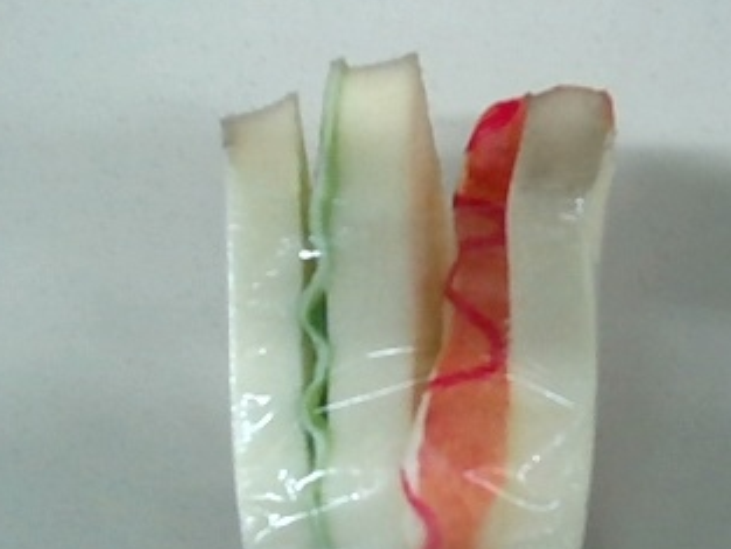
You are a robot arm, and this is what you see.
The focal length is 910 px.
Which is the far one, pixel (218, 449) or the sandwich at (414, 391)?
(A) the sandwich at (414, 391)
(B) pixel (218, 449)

B

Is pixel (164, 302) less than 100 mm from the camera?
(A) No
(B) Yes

A

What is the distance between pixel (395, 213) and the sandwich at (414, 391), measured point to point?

2.2 cm

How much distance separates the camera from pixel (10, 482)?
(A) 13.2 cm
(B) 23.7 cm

B

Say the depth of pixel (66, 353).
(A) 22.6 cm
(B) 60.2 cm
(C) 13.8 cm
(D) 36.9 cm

A

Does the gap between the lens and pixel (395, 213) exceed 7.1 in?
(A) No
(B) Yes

A

